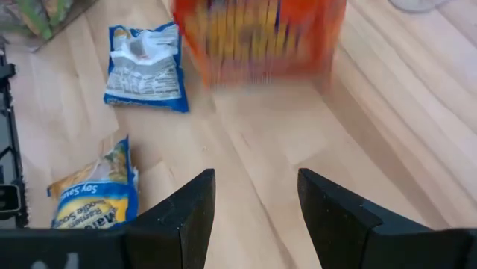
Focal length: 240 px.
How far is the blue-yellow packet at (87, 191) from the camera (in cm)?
29.2
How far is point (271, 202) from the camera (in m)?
0.258
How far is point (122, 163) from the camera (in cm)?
30.0
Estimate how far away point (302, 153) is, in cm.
26.0
